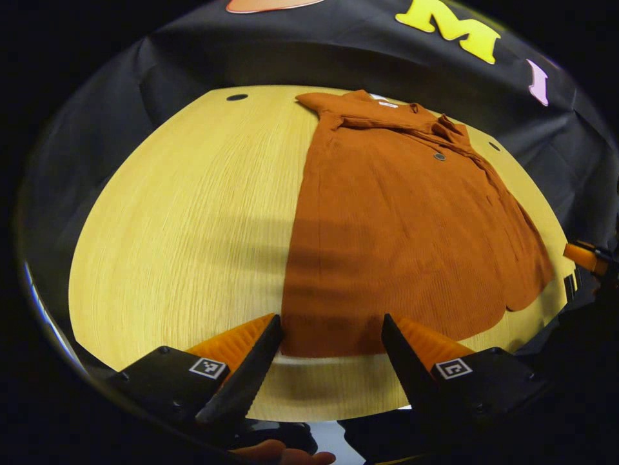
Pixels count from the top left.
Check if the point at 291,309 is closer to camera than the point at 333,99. Yes
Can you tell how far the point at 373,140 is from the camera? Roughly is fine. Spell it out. Two hundred sixty-nine millimetres
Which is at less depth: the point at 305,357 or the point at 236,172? The point at 305,357
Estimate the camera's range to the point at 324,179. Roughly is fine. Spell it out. Two hundred thirteen millimetres
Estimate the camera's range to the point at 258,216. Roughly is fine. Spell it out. One hundred eighty-eight millimetres
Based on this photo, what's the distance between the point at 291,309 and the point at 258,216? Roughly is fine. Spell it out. Ninety-eight millimetres
